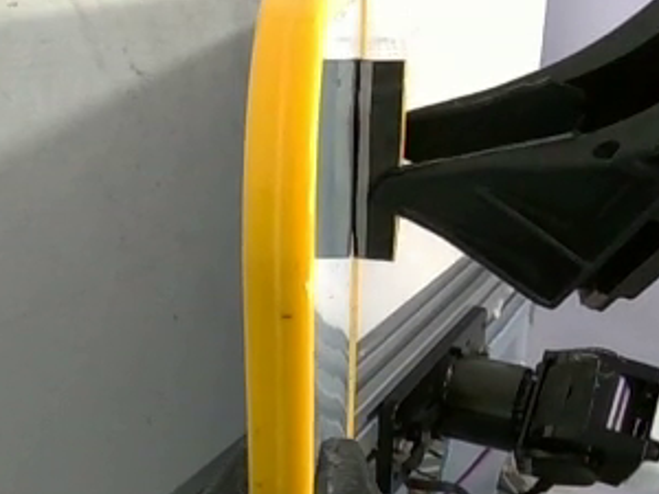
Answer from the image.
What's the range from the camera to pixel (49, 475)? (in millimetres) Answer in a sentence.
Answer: Along the camera's viewing axis, pixel (49, 475) is 259 millimetres out.
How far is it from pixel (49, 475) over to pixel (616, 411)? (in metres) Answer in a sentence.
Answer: A straight line from pixel (49, 475) to pixel (616, 411) would be 0.383 metres long.
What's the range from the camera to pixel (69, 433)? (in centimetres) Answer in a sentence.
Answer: Looking through the camera, pixel (69, 433) is about 26.6 centimetres away.
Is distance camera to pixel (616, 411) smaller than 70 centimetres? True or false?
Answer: true
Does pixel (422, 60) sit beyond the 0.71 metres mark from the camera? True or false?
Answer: false
